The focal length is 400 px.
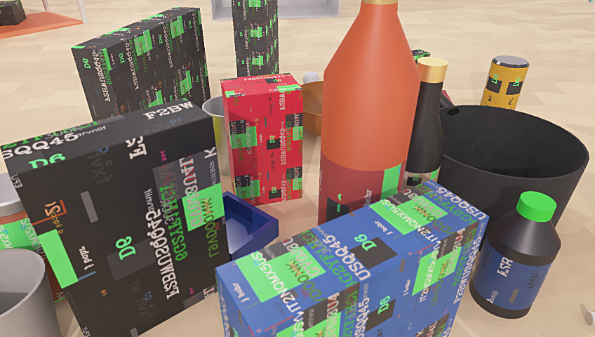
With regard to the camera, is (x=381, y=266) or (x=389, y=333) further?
(x=389, y=333)

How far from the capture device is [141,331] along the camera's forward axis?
0.40 metres

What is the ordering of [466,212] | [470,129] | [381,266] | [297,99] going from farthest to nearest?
[470,129]
[297,99]
[466,212]
[381,266]

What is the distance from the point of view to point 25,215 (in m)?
0.37

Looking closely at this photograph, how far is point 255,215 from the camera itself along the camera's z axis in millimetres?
523

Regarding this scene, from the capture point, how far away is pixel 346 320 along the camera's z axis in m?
0.27

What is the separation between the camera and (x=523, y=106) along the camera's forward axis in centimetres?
87.6

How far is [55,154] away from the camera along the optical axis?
285mm

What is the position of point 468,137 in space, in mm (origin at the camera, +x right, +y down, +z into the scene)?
(268, -48, 622)

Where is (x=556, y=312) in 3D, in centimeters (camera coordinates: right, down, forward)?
(27.6, 15.3, 42.2)

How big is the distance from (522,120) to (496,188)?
0.19 metres

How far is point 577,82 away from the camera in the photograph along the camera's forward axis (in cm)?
100.2

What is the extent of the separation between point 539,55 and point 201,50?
3.312ft

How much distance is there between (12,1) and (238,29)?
1286 millimetres

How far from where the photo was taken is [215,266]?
1.386 ft

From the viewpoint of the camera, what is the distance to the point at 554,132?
54.3cm

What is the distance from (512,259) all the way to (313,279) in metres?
0.23

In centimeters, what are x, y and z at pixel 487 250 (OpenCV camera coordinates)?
(19.3, 8.4, 40.2)

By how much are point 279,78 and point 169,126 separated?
0.24 m

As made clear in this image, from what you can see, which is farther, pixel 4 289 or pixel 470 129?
pixel 470 129

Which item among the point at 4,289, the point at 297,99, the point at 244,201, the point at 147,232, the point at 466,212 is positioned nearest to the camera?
the point at 466,212

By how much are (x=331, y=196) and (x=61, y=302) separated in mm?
315
